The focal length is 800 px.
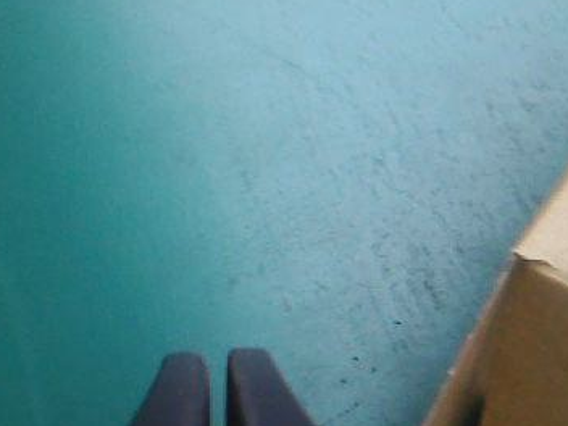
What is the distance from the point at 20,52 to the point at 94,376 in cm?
21.0

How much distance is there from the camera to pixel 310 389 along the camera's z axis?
416 millimetres

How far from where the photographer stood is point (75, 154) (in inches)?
18.13

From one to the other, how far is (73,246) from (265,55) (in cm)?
16.3

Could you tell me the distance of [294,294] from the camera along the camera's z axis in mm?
433

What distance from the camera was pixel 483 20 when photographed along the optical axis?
0.49m

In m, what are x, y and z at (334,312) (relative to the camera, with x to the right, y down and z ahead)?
(0.027, 0.053, 0.430)

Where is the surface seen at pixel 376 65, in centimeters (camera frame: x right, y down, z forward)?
(5.5, -8.8, 48.3)

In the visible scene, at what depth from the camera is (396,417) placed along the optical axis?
412 mm

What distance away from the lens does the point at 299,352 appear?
422mm

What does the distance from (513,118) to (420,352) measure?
0.487ft

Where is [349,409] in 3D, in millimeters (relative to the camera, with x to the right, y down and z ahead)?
(33, 100, 413)

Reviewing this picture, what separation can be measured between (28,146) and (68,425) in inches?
6.49

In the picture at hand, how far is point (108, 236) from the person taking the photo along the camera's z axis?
17.42 inches

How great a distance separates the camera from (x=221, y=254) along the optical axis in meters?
0.44

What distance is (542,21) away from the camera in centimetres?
49.4

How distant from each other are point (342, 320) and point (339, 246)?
0.136 feet

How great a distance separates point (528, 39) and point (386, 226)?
5.78 inches
